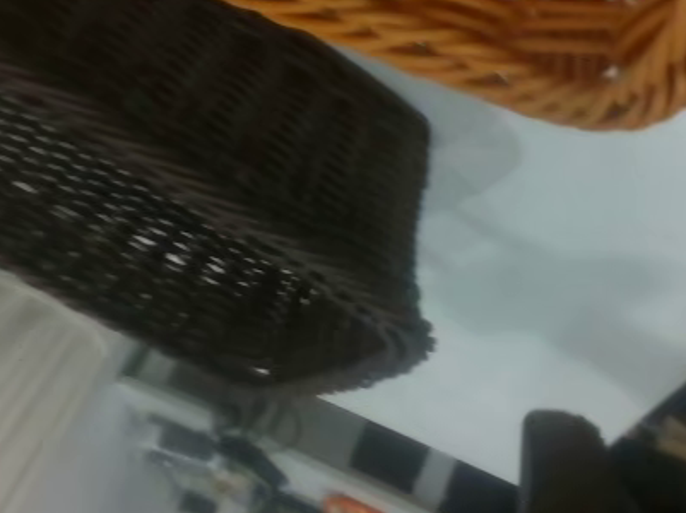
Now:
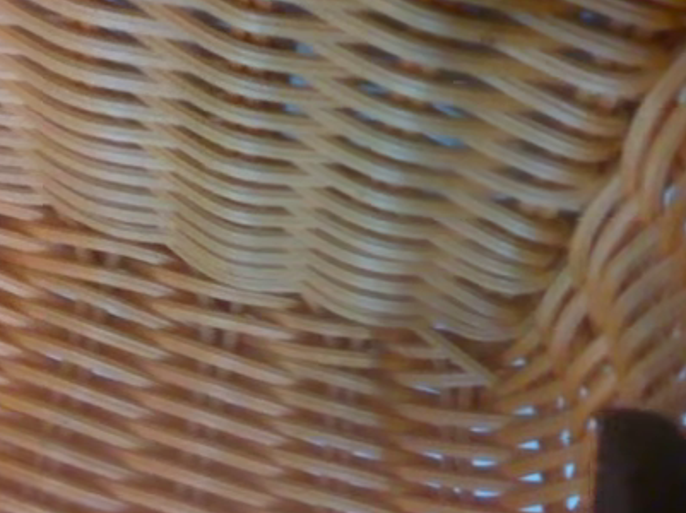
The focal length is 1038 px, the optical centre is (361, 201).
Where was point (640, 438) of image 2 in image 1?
on the gripper
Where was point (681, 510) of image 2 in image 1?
on the gripper
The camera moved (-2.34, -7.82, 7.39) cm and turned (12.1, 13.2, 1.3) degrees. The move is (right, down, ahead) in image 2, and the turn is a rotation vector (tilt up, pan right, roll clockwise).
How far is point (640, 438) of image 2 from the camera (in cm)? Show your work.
Match in image 1: it moves with the camera, so can't triangulate
Estimated depth: about 11.3 cm
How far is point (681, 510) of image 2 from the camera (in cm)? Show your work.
Match in image 1: it moves with the camera, so can't triangulate
Estimated depth: about 9.9 cm
